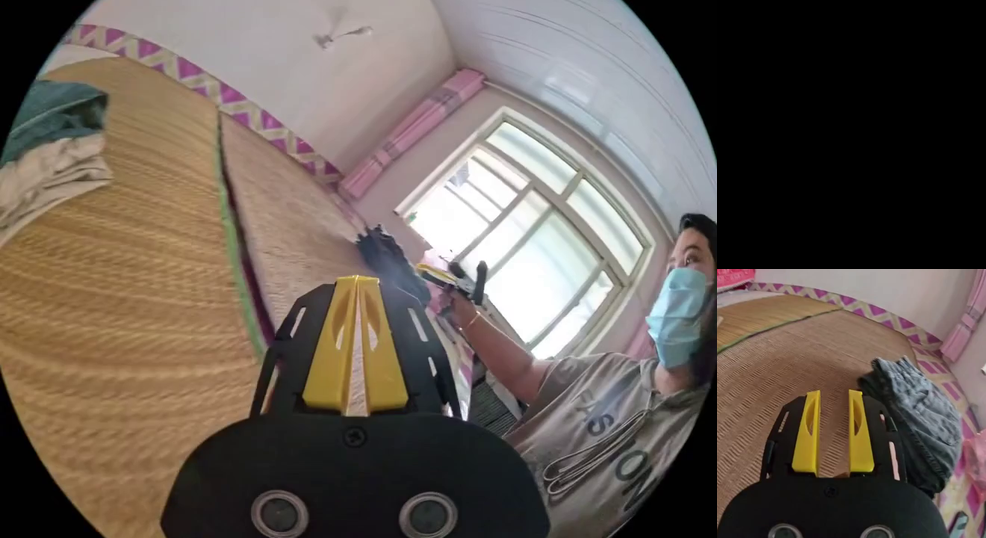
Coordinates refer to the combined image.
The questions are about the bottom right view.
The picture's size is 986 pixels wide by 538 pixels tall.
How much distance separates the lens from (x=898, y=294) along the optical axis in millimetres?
1434

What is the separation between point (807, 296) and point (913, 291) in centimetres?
175.9

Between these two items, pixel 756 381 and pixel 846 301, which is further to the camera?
pixel 846 301

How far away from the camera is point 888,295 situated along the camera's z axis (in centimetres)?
147.4

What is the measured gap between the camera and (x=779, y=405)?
0.34 metres

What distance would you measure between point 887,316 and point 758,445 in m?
2.17

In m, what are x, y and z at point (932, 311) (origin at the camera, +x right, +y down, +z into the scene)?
(1.305, -1.347, 1.455)

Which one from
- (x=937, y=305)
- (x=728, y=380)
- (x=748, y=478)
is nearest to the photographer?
(x=748, y=478)

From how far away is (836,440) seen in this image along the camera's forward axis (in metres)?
0.34

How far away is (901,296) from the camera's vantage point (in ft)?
4.75

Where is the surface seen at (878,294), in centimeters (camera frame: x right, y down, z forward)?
(46.8, -162.1, 149.6)

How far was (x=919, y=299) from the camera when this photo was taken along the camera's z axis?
139.4 centimetres

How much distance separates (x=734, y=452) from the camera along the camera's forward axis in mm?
210

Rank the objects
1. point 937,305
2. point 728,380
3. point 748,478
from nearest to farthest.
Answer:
1. point 748,478
2. point 728,380
3. point 937,305

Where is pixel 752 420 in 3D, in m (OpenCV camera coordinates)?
(-0.263, 0.052, 0.279)

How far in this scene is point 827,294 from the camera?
1617 millimetres

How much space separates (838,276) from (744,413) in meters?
2.33

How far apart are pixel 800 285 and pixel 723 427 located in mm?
2587

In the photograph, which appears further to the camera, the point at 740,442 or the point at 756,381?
the point at 756,381

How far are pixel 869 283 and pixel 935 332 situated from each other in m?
1.29

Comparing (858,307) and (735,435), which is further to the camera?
(858,307)

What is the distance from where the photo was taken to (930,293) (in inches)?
50.67

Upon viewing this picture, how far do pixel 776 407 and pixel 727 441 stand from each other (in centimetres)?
17.0
